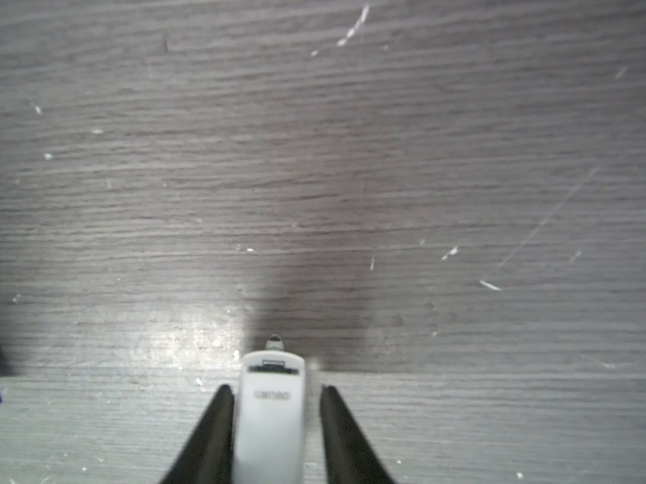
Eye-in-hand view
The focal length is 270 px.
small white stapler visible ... Yes
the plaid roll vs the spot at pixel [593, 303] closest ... No plaid roll in this image
